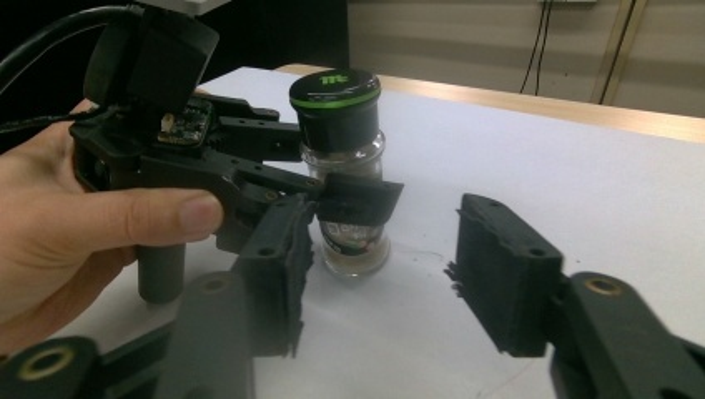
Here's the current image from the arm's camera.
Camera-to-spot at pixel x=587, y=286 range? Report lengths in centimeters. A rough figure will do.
7 centimeters
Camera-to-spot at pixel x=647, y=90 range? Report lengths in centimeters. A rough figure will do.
118 centimeters
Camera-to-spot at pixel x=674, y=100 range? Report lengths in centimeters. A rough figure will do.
116 centimeters
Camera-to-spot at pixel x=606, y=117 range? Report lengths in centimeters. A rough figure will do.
38 centimeters
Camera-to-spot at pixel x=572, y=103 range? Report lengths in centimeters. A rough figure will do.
41 centimeters
